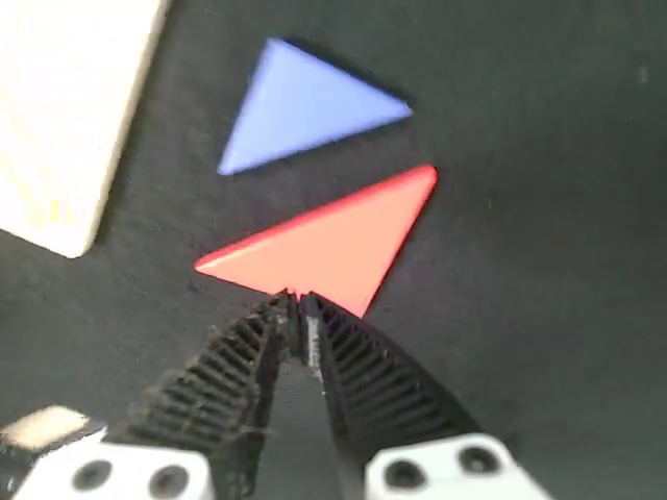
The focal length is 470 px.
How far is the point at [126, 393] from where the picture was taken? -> 222 mm
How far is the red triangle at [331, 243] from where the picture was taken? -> 178 mm
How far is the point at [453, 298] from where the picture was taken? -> 189 mm
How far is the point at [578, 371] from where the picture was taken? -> 205 mm
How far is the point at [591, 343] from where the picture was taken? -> 197 mm
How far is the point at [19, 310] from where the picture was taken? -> 202 mm
